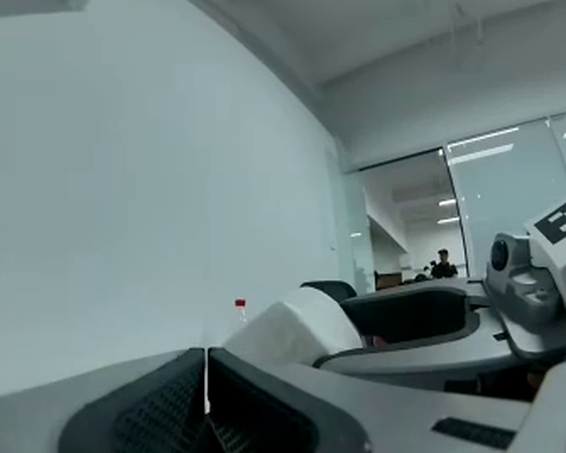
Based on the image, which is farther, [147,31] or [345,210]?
[345,210]

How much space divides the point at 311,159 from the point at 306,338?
5.895 feet

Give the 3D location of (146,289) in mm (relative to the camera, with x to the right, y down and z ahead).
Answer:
(-355, 174, 599)

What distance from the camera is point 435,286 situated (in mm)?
181

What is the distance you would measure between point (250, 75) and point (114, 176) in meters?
1.11

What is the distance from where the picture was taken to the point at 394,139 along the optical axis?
2771 millimetres

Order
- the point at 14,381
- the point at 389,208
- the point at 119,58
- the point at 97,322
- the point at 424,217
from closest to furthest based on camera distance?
1. the point at 14,381
2. the point at 97,322
3. the point at 119,58
4. the point at 389,208
5. the point at 424,217

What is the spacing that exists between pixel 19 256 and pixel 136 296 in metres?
0.30

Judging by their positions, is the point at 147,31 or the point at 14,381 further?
the point at 147,31

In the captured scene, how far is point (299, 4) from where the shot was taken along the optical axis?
6.664ft

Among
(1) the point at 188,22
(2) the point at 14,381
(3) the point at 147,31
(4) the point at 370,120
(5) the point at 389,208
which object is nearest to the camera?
(2) the point at 14,381

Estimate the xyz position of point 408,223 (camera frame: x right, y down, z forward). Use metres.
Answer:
(3.487, -0.066, 7.191)

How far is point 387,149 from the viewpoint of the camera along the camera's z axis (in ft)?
9.12

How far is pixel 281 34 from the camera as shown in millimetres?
2298

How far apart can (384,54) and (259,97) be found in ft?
7.75

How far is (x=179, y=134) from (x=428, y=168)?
216.29 inches

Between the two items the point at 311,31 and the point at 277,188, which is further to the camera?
the point at 311,31

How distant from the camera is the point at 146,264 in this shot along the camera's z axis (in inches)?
24.03

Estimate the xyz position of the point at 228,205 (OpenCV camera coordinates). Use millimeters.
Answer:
(-203, -82, 959)

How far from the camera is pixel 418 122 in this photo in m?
2.70

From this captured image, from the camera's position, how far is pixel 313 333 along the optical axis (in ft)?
0.42

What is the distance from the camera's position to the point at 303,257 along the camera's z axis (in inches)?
56.60

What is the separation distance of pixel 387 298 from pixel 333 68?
3.38 metres
